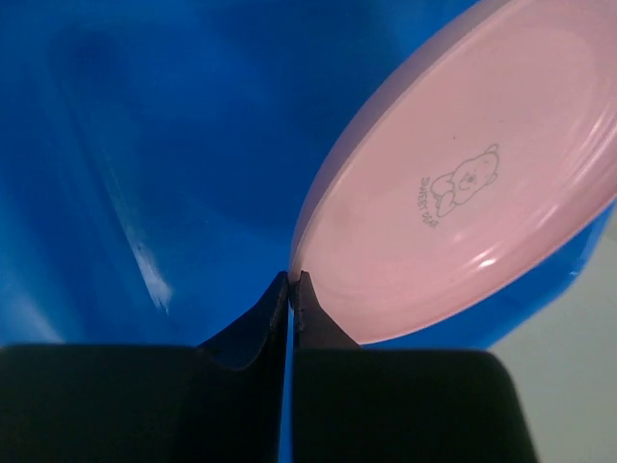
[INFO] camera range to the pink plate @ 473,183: 0.174 m
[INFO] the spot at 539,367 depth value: 0.710 m
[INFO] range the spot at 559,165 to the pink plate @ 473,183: 0.053 m
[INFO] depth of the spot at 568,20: 0.119 m
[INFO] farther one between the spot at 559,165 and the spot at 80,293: the spot at 80,293
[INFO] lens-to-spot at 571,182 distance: 0.196 m
